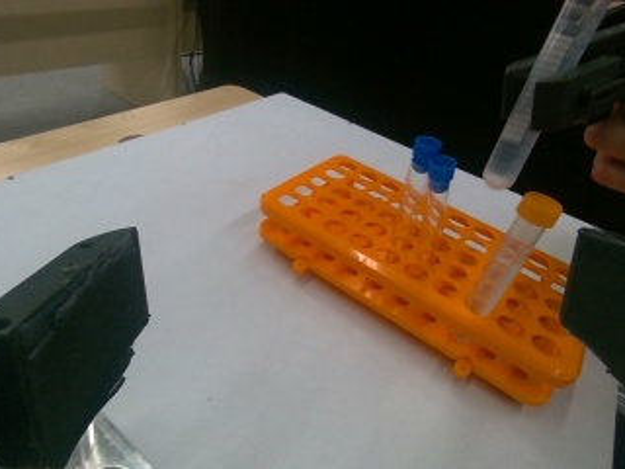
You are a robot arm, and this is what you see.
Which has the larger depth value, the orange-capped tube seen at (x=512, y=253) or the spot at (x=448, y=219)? Of the orange-capped tube seen at (x=512, y=253) and the spot at (x=448, y=219), the one sitting further away is the spot at (x=448, y=219).
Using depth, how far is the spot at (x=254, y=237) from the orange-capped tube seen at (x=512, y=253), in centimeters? Measured in 3D, the distance from the spot at (x=254, y=237) to the orange-capped tube seen at (x=512, y=253) is 20.6 centimeters.
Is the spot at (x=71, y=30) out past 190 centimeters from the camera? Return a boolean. False
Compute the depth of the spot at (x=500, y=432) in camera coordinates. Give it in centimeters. The distance between the lens and the spot at (x=500, y=432) is 26.1 centimeters.
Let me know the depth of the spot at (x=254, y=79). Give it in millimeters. Measured from the camera, the spot at (x=254, y=79) is 1461 millimeters away.
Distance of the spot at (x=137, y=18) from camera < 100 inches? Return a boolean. True
